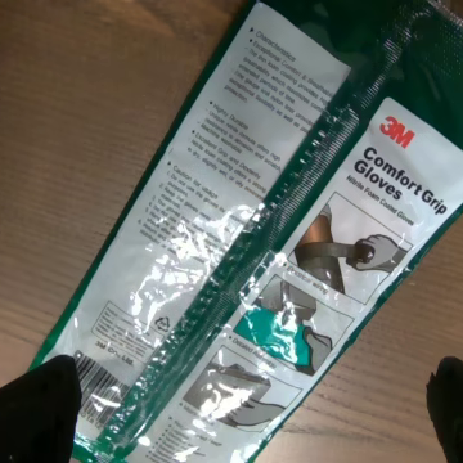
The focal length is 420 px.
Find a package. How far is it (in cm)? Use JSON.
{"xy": [367, 104], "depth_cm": 19.0}
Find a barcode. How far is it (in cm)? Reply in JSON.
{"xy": [103, 390], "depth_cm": 24.1}
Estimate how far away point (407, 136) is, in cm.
19.2
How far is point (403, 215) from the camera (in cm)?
19.7
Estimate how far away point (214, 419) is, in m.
0.231
